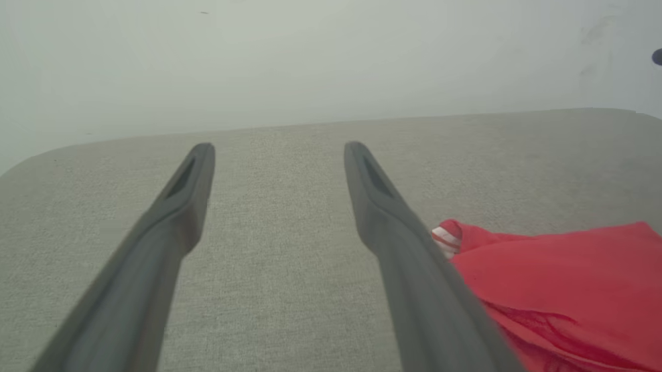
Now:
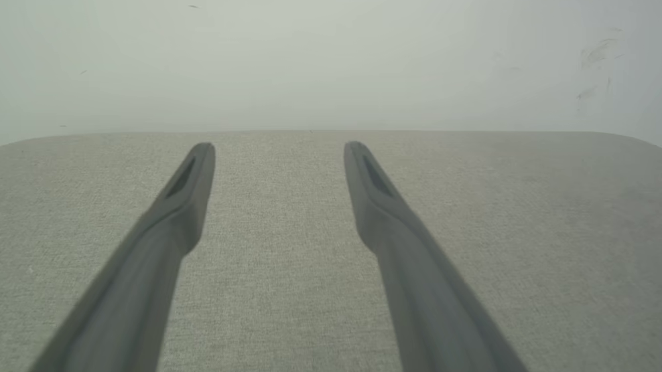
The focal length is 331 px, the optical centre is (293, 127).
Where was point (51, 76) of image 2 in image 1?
[72, 87]
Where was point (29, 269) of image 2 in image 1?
[84, 264]
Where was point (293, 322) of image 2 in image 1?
[325, 293]
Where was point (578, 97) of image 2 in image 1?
[579, 74]
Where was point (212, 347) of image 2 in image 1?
[257, 318]
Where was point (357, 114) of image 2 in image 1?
[364, 104]
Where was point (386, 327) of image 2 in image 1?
hidden
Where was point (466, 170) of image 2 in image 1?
[472, 151]
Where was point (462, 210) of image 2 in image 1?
[470, 188]
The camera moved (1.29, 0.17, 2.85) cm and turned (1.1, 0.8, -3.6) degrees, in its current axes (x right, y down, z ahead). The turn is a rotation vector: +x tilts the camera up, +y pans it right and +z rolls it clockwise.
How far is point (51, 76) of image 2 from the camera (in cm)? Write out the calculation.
In image 1: (72, 87)
Lens distortion: small
Corrected for the turn = (72, 87) rotated by (-1.1, -0.8, 3.6) degrees = (69, 79)
Disparity in x = 69 − 51 = 18 px
Pixels from centre = 69 − 293 = -224 px
Depth = (focal length × move right − pixels from centre × move ahead) / disparity = (331 × 1.29 − (-224) × 2.85) / 18 = (426.99 − (-638.4)) / 18 = 1065.39 / 18 = 59.2 cm
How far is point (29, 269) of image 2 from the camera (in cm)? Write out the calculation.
In image 1: (84, 264)
Lens distortion: too large to triangulate
Depth by eye ≈ 25.0 cm
